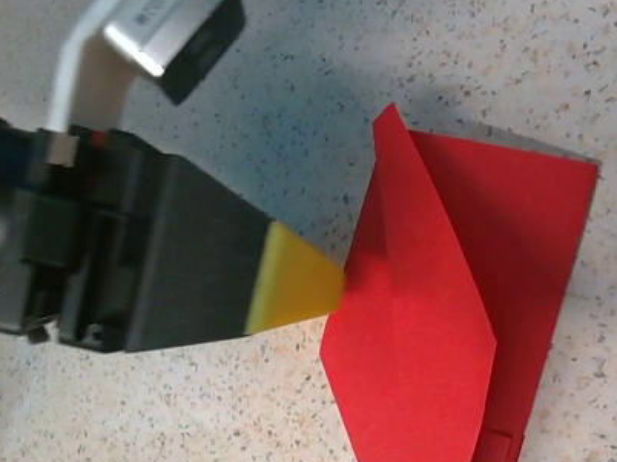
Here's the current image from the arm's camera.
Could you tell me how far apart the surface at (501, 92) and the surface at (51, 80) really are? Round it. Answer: Somewhere around 37 centimeters.
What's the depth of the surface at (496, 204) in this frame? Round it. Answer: It's 22 centimeters away.
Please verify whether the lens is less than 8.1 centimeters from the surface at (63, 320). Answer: No
